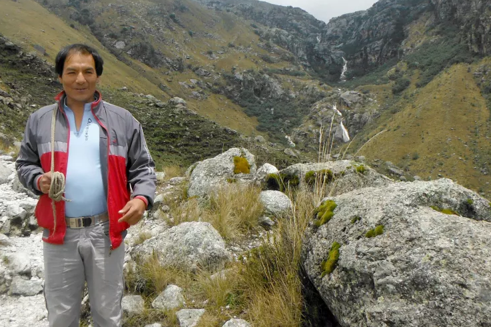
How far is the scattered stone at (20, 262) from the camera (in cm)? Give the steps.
Edge pixels: (8, 263), (31, 263)
Actual size ~ 27.8 cm
Apparent size = 31 - 8 = 23 px
Focal length ~ 330 px
Distance = focal length * actual size / apparent size = 330 * 27.8 / 23 = 398.9 cm
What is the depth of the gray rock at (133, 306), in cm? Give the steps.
Edge pixels: (121, 305), (144, 305)
Actual size ~ 22.2 cm
Apparent size = 144 - 121 = 23 px
Distance = focal length * actual size / apparent size = 330 * 22.2 / 23 = 318.5 cm
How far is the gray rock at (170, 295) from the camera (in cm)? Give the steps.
Edge pixels: (151, 302), (185, 302)
Actual size ~ 32.7 cm
Apparent size = 185 - 151 = 34 px
Distance = focal length * actual size / apparent size = 330 * 32.7 / 34 = 317.4 cm
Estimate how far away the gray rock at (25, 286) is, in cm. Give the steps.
Edge pixels: (10, 284), (42, 291)
Actual size ~ 36.3 cm
Apparent size = sqrt((42 - 10)**2 + (291 - 284)**2) = 33 px
Distance = focal length * actual size / apparent size = 330 * 36.3 / 33 = 363.0 cm
